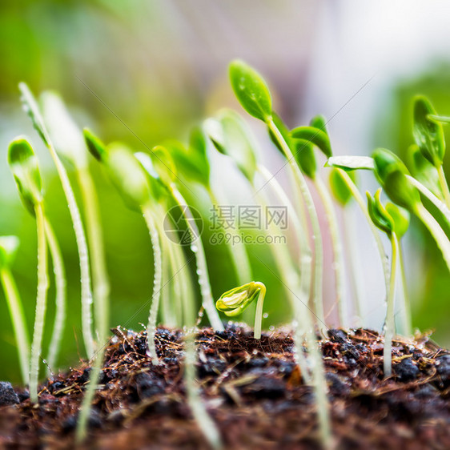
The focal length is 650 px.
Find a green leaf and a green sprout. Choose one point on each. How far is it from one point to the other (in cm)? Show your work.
Green leaf: at (63, 130), depth ≈ 17.5 cm
Green sprout: at (91, 214), depth ≈ 16.1 cm
Difference in the image plane ≈ 2.5 cm
Depth difference = 17.5 − 16.1 = 1.4 cm
Straight-line distance = √(difference in the image plane² + depth difference²) = √(2.5² + 1.4²) = 2.9 cm
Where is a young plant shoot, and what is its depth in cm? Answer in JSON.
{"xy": [74, 217], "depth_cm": 16.9}
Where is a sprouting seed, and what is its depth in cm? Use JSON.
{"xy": [32, 204], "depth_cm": 17.0}
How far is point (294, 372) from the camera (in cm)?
15.4
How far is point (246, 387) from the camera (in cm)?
14.7
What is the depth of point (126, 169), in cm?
14.4
